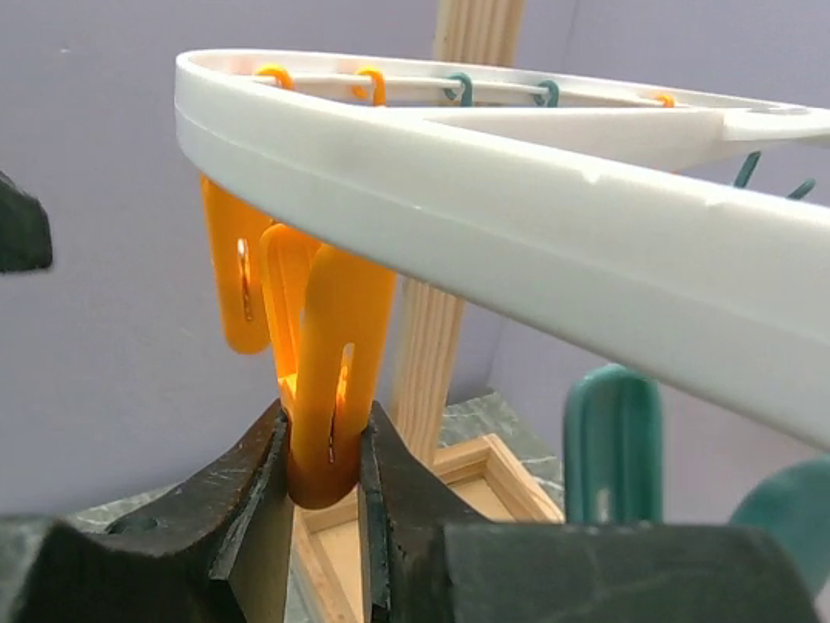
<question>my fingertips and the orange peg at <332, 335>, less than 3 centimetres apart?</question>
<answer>no</answer>
